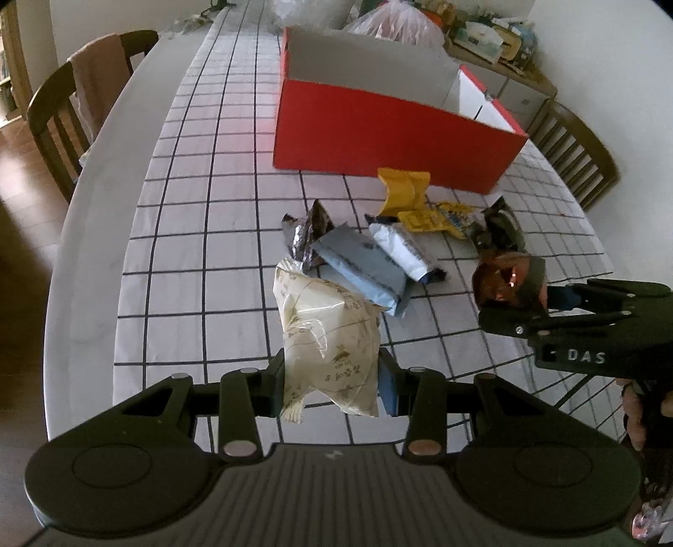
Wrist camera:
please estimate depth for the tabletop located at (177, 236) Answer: 25.0 centimetres.
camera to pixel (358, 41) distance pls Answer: 35.3 centimetres.
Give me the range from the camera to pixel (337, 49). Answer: 36.1 centimetres.
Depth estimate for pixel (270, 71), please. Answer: 44.3 centimetres.
